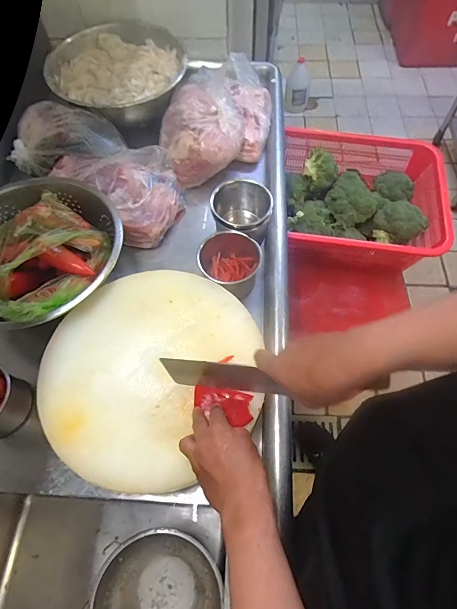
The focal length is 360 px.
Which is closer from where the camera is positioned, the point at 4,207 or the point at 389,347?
the point at 389,347

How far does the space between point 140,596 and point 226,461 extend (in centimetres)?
59.7

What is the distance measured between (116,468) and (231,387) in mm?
197

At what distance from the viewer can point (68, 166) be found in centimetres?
81.3

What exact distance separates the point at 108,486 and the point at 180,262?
0.44 metres

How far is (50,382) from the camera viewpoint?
1.801 ft

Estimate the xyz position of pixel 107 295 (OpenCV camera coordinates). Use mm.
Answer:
(-213, -16, 627)

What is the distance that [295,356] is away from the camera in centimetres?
41.2

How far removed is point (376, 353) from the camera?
1.171 ft

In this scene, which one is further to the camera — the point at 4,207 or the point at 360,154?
the point at 360,154

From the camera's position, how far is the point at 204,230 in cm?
77.4

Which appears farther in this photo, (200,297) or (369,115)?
(369,115)

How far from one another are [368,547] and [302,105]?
2.17 m

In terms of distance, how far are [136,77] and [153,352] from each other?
2.362 feet

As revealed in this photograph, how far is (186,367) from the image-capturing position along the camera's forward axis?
1.681 feet

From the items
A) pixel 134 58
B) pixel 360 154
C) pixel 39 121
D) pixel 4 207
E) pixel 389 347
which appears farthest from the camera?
pixel 360 154

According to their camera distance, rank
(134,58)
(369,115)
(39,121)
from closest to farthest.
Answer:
(39,121)
(134,58)
(369,115)

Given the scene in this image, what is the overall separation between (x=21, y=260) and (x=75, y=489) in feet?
1.26

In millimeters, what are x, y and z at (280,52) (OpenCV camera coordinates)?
(341, -1666, 2347)

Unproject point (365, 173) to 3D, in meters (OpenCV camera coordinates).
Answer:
(0.413, -0.395, 1.073)

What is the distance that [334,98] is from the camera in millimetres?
2081

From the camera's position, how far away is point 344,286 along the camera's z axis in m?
0.99

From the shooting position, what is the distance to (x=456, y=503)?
49.0 cm
